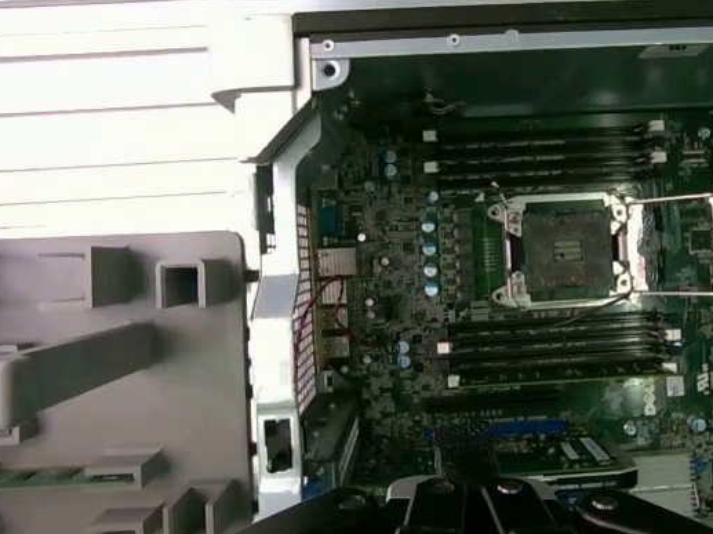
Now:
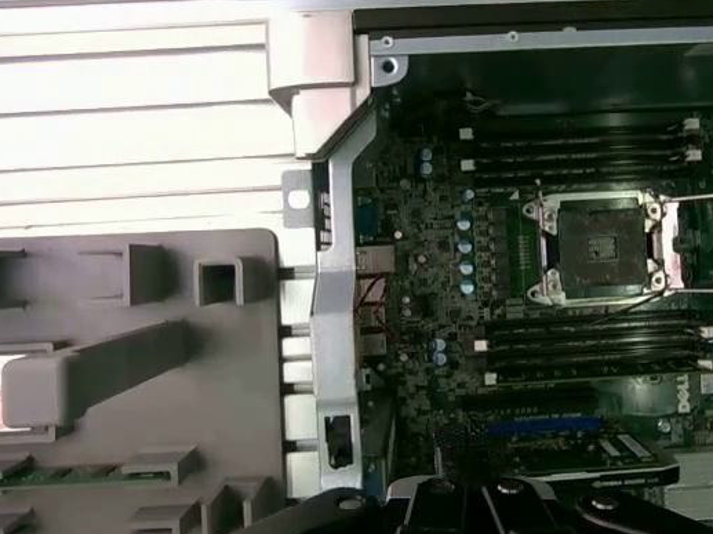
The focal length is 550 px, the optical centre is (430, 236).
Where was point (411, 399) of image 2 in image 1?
[376, 401]
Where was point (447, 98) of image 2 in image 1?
[409, 100]
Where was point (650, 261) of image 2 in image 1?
[616, 263]
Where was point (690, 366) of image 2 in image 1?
[654, 368]
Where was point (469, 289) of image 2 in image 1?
[433, 291]
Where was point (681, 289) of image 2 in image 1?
[647, 291]
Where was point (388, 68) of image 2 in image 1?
[329, 71]
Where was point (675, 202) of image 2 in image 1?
[640, 204]
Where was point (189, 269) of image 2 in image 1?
[152, 272]
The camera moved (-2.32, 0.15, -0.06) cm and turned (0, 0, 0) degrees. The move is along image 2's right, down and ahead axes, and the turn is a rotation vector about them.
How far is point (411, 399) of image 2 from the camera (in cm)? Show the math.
Match in image 1: (376, 401)
Lens distortion: small
Corrected for the turn = (376, 401) rotated by (0, 0, 0) degrees = (376, 401)
Parallax in x = 376 − 411 = -35 px
Pixels from centre = 376 − 430 = -54 px
Depth = (focal length × move right − pixels from centre × move ahead) ÷ parallax = (550 × (-2.32) − (-54) × (-0.06)) ÷ (-35) = (-1276 − 3.24) ÷ (-35) = -1279.24 ÷ (-35) = 36.5 cm
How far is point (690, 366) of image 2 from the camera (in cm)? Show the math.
Match in image 1: (654, 368)
Lens distortion: small
Corrected for the turn = (654, 368) rotated by (0, 0, 0) degrees = (654, 368)
Parallax in x = 654 − 690 = -36 px
Pixels from centre = 654 − 430 = 224 px
Depth = (focal length × move right − pixels from centre × move ahead) ÷ parallax = (550 × (-2.32) − 224 × (-0.06)) ÷ (-36) = (-1276 − (-13.44)) ÷ (-36) = -1262.56 ÷ (-36) = 35.1 cm
